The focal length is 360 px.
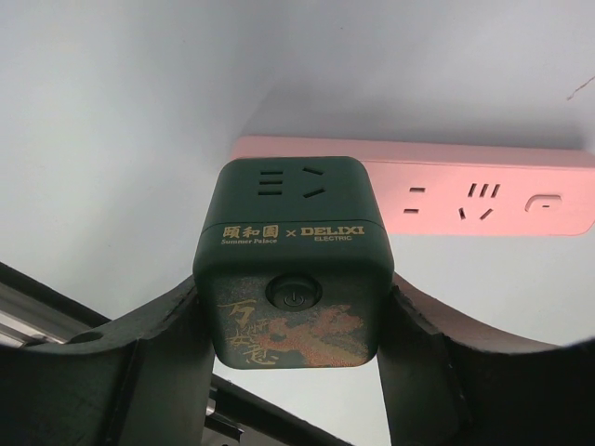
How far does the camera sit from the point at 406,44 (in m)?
0.165

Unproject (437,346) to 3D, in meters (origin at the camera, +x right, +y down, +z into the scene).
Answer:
(0.026, 0.023, 0.069)

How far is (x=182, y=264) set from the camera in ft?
0.749

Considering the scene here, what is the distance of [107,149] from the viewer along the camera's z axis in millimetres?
185

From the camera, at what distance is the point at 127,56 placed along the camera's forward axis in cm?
16.1

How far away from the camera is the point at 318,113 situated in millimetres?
181

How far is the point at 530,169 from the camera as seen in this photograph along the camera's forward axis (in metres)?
0.179

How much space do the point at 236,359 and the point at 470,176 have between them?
0.138 metres

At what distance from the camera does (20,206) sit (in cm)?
20.0

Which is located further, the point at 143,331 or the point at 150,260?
the point at 150,260

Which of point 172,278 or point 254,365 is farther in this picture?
point 172,278

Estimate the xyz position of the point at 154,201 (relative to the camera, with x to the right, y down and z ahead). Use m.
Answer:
(-0.082, -0.014, 0.203)

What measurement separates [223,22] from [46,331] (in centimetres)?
24.0

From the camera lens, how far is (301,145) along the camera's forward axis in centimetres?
18.0

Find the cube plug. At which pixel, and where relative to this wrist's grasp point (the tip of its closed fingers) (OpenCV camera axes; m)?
(289,233), offset (-0.001, -0.015, -0.047)

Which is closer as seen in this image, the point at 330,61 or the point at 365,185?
the point at 365,185

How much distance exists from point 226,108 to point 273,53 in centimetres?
3.4

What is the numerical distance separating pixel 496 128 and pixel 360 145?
0.075m
